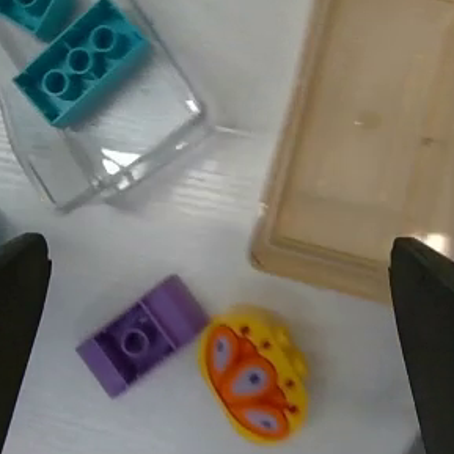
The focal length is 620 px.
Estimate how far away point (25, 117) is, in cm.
32.9
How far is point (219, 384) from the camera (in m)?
0.284
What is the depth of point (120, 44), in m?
0.305
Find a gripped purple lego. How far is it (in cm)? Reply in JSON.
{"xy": [165, 318], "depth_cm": 29.9}
